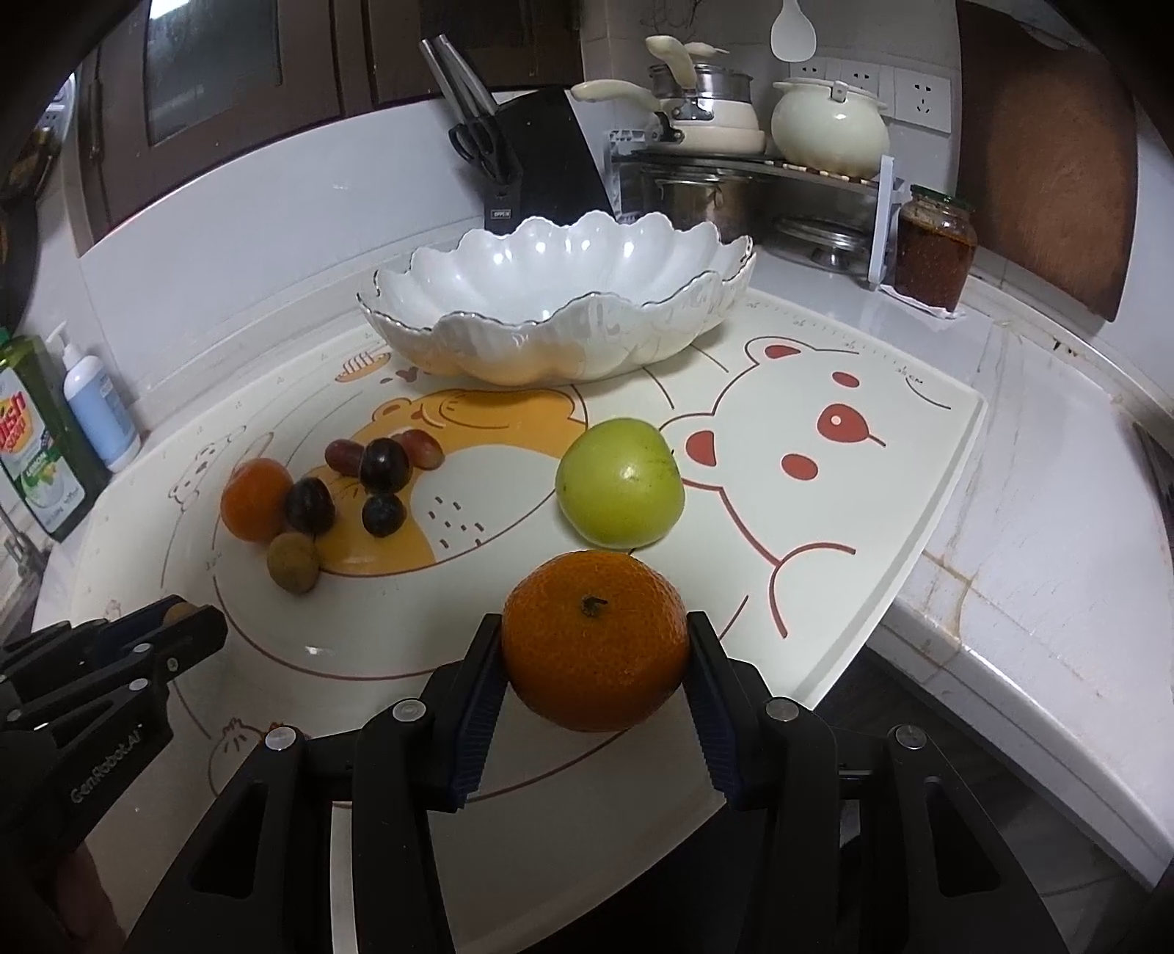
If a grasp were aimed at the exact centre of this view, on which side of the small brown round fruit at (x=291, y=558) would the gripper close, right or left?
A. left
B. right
B
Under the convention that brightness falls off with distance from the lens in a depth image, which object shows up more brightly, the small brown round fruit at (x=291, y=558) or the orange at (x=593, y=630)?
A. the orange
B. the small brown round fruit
A
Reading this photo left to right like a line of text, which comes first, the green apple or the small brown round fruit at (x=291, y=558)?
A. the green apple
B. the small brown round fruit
B
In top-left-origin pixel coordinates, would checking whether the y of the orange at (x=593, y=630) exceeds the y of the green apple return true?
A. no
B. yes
B
